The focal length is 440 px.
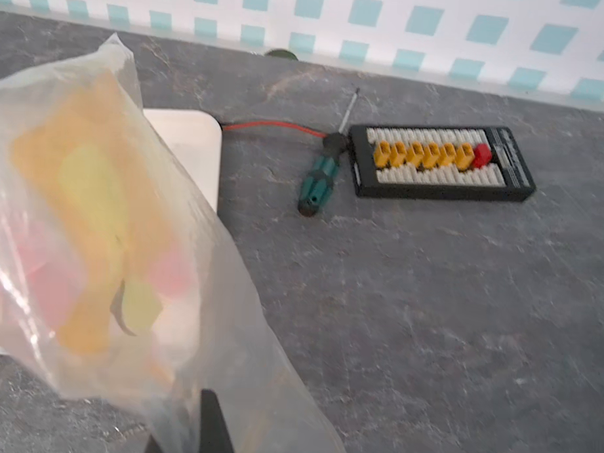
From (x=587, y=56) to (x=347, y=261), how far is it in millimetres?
348

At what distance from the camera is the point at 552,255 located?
0.434 meters

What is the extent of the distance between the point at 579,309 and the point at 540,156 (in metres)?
0.146

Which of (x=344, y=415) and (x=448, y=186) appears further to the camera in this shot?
(x=448, y=186)

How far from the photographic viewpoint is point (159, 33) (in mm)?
546

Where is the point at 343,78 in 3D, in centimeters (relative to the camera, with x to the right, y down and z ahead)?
(4.2, -15.4, 50.7)

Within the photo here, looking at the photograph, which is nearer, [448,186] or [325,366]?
[325,366]

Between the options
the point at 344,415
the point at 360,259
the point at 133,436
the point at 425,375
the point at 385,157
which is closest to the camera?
the point at 133,436

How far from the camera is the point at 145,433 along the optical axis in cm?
29.9

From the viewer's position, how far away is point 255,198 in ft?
1.340

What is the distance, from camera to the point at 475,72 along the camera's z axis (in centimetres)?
56.4

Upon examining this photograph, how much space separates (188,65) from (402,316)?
32.7 centimetres

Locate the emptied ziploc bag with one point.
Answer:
[96, 210]

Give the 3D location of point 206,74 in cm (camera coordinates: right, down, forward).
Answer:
(-10.8, -16.2, 48.1)

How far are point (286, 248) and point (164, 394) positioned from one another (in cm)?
30.3

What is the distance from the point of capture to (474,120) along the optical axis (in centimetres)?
50.3

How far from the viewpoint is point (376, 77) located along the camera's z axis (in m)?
0.517

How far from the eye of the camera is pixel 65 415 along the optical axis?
0.292m
